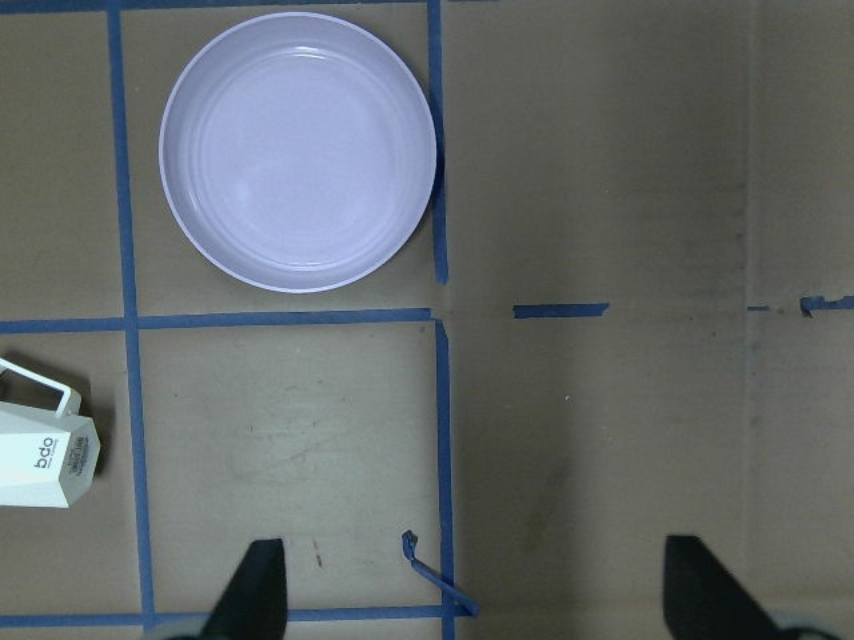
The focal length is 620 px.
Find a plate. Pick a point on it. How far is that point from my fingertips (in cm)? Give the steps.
Where the fingertips would meet: pixel (478, 543), depth ≈ 16.0 cm
Plate: pixel (298, 136), depth ≈ 46.6 cm
Ahead = object depth − fingertip depth = 46.6 − 16.0 = 30.6 cm
Right of the fingertips ≈ -11.3 cm
Down from the fingertips ≈ -19.6 cm
Distance = √(ahead² + right² + down²) = √(30.6² + (-11.3)² + (-19.6)²) = 38.1 cm
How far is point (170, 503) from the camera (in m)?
0.490
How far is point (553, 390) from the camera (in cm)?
48.5
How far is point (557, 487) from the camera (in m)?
0.491
